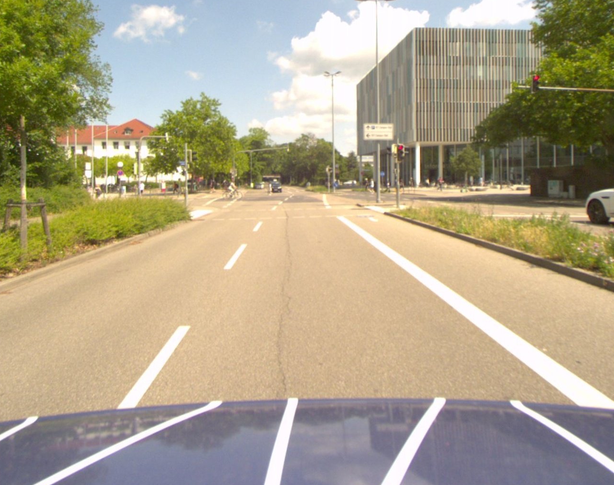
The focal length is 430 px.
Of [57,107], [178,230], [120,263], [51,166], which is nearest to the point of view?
[57,107]

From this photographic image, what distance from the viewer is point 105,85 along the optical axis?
29947 millimetres

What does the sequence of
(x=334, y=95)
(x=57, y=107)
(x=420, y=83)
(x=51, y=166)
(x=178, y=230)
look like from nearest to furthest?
1. (x=57, y=107)
2. (x=178, y=230)
3. (x=51, y=166)
4. (x=334, y=95)
5. (x=420, y=83)

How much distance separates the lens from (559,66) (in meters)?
27.5

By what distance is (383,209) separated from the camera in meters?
22.7

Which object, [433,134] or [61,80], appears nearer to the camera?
[61,80]

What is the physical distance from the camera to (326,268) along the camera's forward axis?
8257mm

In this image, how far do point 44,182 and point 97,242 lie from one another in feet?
43.4

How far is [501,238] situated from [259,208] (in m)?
18.8

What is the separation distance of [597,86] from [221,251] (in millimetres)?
23884

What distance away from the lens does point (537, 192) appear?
119ft

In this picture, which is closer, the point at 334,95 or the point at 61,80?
the point at 61,80

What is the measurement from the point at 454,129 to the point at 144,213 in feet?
236

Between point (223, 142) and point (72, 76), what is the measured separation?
43773 millimetres

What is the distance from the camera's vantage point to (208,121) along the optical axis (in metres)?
51.6

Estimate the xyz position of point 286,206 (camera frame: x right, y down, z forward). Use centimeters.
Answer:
(-137, -238, 2780)

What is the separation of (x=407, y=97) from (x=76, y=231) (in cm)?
7575

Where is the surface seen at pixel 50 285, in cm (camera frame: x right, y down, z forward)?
(-430, 69, 729)

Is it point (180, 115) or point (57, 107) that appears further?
point (180, 115)

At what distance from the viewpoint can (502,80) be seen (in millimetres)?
74452

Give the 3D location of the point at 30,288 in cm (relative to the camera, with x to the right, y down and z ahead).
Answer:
(-445, 70, 698)

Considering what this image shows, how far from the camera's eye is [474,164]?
195 feet

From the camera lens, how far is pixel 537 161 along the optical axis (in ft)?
235
